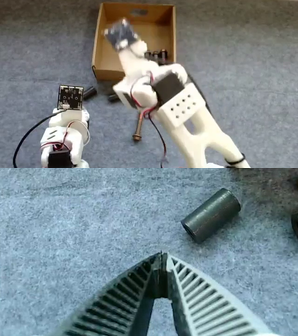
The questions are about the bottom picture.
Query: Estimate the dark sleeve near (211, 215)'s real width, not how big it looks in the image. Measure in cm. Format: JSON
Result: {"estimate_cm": 1.7}
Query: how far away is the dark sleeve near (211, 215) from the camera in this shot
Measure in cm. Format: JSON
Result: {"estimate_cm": 16.4}
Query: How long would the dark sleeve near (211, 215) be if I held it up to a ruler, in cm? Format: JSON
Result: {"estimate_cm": 3.5}
